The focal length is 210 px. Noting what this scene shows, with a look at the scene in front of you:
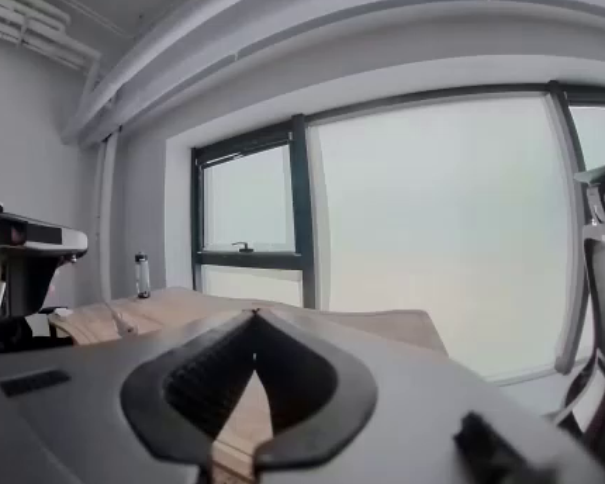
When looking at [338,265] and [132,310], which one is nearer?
[132,310]

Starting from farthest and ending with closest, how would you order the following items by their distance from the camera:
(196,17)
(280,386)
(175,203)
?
(175,203) → (196,17) → (280,386)

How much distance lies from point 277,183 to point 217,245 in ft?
2.227

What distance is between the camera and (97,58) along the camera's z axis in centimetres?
95.4

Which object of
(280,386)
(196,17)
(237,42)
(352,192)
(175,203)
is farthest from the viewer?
(175,203)

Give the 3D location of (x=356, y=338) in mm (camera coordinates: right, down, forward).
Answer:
(24, 41, 91)

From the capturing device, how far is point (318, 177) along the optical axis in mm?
1285

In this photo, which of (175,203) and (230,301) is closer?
(230,301)

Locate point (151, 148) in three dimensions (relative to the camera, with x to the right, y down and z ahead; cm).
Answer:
(-119.8, -73.1, 131.2)

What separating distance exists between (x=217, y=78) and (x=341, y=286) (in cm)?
150.2

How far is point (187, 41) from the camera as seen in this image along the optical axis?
71.6cm

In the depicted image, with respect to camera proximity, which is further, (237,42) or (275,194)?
(275,194)

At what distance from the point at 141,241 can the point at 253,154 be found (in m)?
1.134

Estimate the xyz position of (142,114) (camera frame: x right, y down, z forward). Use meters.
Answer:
(-1.243, -0.995, 1.184)

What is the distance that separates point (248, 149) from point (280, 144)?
24.7cm

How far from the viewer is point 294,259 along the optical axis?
51.00 inches

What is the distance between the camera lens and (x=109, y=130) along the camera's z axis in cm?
115.6

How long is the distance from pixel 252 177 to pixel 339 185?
1.990 feet

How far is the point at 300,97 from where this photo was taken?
1.005 meters

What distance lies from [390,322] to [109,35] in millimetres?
3235

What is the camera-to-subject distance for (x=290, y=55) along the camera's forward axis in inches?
35.88

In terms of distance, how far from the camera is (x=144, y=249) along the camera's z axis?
1.376m

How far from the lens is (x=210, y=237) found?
1578 millimetres
